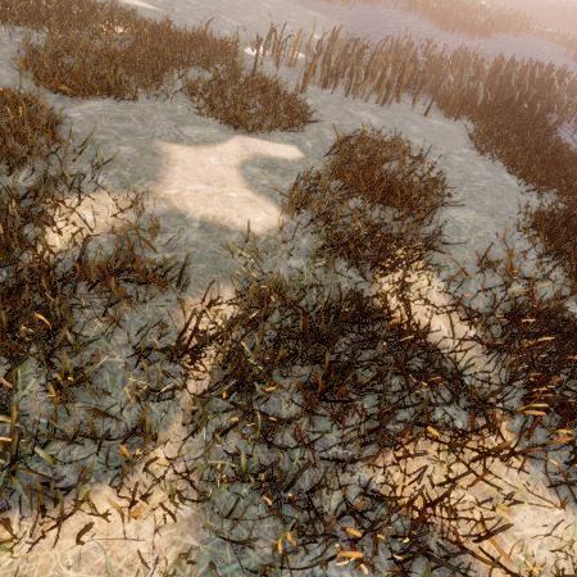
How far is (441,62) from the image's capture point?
14732mm

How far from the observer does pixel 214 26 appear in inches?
472

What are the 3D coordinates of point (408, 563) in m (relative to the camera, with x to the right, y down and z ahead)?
(0.92, 2.07, 3.33)

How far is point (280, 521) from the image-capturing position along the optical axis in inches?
131

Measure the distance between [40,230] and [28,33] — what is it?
662cm

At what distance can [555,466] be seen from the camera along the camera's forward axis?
3.95 m

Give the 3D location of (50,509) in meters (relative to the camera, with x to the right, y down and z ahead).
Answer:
(-1.64, 1.50, 3.06)

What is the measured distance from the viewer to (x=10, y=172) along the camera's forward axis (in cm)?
515

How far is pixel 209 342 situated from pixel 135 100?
18.7ft

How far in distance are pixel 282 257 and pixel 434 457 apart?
2.82 m

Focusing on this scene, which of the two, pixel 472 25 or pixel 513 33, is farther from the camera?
pixel 513 33

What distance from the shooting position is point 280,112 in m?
7.88

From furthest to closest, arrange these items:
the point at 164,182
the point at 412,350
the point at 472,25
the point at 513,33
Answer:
1. the point at 513,33
2. the point at 472,25
3. the point at 164,182
4. the point at 412,350

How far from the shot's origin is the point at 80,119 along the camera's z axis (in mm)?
6548

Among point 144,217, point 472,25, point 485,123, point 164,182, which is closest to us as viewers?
point 144,217

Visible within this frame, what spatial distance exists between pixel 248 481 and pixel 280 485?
331 mm

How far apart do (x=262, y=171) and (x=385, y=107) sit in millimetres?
5748

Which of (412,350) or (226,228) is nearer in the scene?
(412,350)

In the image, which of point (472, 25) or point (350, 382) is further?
point (472, 25)

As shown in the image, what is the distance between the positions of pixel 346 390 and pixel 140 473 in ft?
6.24

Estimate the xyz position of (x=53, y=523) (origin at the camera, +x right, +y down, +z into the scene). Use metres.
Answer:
(-1.59, 1.57, 3.01)

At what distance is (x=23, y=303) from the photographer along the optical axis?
411 cm

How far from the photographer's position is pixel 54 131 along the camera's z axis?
5.78 m
